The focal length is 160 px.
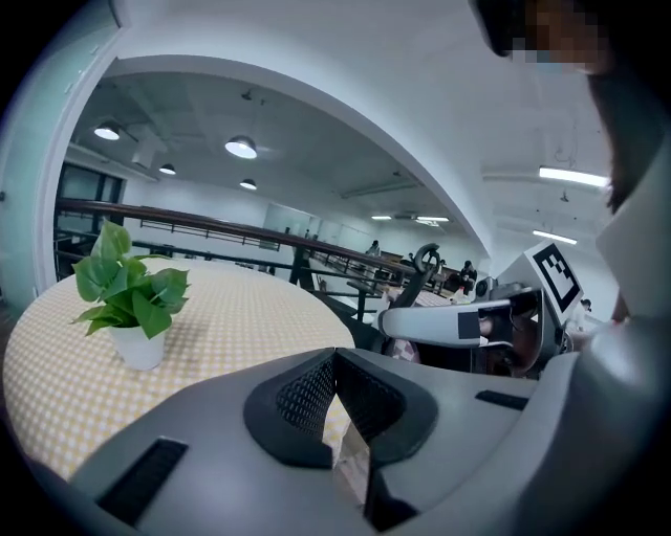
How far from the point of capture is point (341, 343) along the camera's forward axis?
0.412 metres

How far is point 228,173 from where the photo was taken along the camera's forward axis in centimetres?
403.8

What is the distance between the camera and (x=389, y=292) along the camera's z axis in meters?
1.346

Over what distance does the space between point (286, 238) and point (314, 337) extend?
832 millimetres

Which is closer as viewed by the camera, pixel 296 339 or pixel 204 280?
pixel 296 339

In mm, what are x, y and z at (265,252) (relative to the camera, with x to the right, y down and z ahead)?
(-2875, -688, 6310)

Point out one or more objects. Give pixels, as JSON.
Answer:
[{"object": "small potted green plant", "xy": [128, 293]}]

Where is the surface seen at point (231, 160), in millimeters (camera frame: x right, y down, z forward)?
(-3168, -3352, 3777)

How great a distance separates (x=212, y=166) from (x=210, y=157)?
1.029ft

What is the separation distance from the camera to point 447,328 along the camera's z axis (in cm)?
9.3

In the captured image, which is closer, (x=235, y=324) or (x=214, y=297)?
(x=235, y=324)

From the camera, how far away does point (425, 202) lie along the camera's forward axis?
458.7 cm

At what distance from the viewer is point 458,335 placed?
8.8 centimetres

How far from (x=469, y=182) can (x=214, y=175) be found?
672.8 cm

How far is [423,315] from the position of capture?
10.4 cm

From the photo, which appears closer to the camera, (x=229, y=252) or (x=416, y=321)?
(x=416, y=321)

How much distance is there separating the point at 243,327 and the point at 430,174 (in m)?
2.219

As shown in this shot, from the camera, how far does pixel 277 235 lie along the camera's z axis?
41.33 inches
